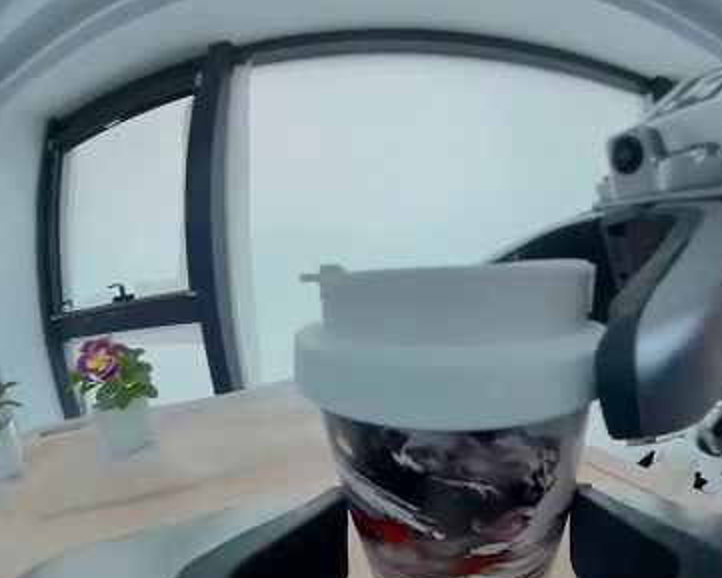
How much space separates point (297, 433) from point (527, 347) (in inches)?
14.90

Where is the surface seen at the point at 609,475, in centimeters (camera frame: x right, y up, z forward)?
(21.7, -16.7, 17.6)

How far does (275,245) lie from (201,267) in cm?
24.6

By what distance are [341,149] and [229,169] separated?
1.268 feet

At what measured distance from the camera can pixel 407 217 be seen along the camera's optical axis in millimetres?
996

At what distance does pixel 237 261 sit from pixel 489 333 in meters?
1.117

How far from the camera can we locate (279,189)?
104.8 cm

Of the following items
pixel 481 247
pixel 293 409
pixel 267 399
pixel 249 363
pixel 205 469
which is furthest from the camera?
pixel 249 363

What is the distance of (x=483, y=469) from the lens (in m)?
0.057

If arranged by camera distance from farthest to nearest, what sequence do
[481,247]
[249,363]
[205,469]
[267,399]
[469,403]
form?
[249,363] > [481,247] > [267,399] > [205,469] > [469,403]

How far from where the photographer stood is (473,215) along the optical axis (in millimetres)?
967

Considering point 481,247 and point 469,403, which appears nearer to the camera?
point 469,403

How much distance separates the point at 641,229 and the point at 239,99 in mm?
1276

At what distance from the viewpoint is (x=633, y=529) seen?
1.58 inches

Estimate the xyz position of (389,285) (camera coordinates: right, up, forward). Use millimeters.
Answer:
(6, 1, 67)

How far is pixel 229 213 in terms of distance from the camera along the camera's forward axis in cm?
105.9

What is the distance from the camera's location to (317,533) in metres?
0.078

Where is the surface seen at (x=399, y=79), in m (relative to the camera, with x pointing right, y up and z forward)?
(0.091, 0.732, 0.979)

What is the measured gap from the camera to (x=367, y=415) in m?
0.066

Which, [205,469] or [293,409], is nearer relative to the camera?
[205,469]

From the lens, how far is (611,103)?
0.867 meters

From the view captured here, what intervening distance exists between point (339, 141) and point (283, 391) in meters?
0.823

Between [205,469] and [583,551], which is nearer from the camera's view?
[583,551]
